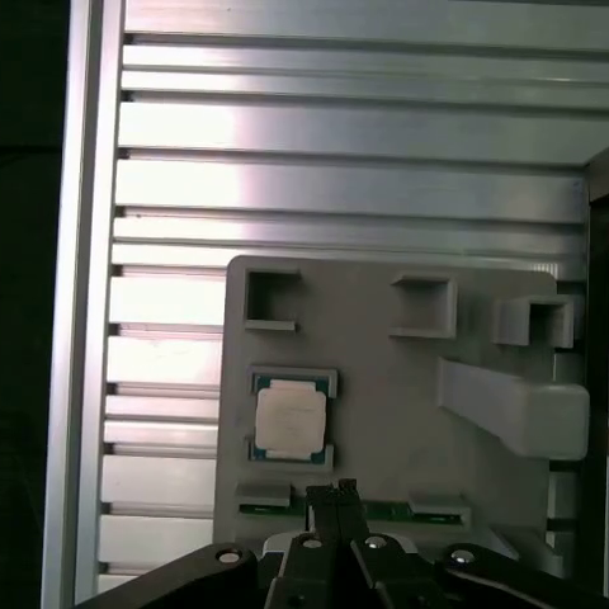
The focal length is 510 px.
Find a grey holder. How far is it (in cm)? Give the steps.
Location: (538, 419)
Edge pixels: (505, 444), (518, 377)
Apparent size = sqrt((518 - 505)^2 + (444 - 377)^2) = 68 px
Real size ≈ 2.7 cm
Distance = focal length * real size / apparent size = 510 * 2.7 / 68 = 20.2 cm
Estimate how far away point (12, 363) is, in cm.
118.0
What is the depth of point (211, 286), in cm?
33.9
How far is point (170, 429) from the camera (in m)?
0.336
